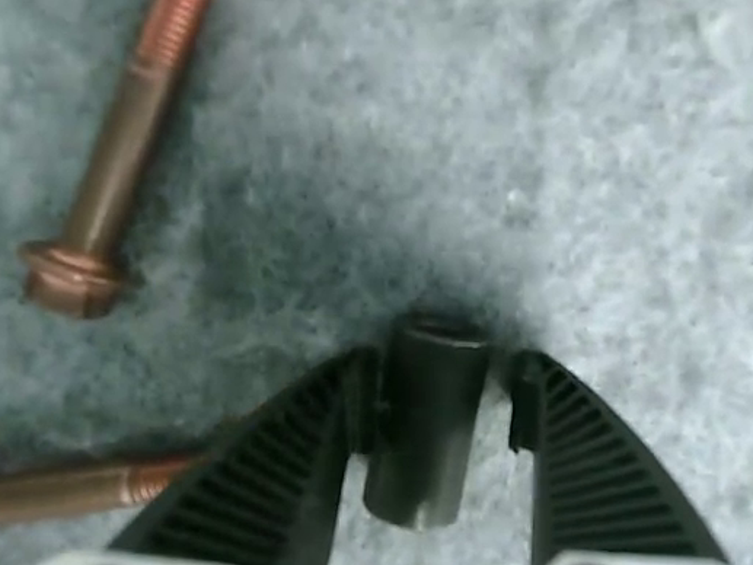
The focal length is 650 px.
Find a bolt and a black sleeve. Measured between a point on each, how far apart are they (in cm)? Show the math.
Bolt: at (125, 137), depth ≈ 11.4 cm
Black sleeve: at (424, 443), depth ≈ 10.6 cm
Difference in the image plane ≈ 7.2 cm
Depth difference = 11.4 - 10.6 = 0.8 cm
Distance = √(difference in the image plane² + depth difference²) = √(7.2² + 0.8²) = 7.2 cm
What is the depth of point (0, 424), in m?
0.130
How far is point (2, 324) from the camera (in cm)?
12.8
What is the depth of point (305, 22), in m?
0.115
